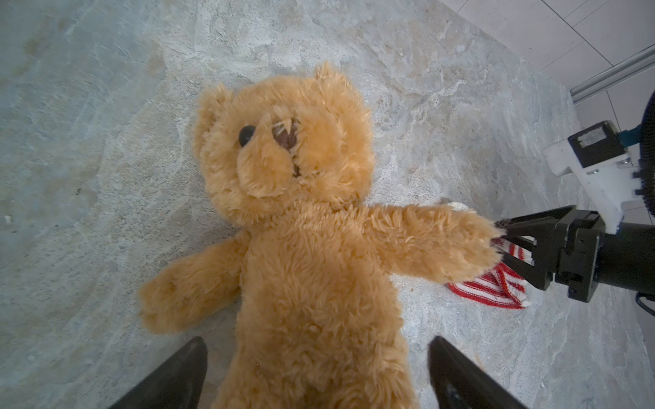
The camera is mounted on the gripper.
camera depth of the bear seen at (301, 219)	0.14 m.
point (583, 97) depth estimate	0.62 m.
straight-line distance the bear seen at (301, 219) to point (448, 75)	0.41 m.
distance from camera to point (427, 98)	0.35 m.
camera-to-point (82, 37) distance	0.18 m.
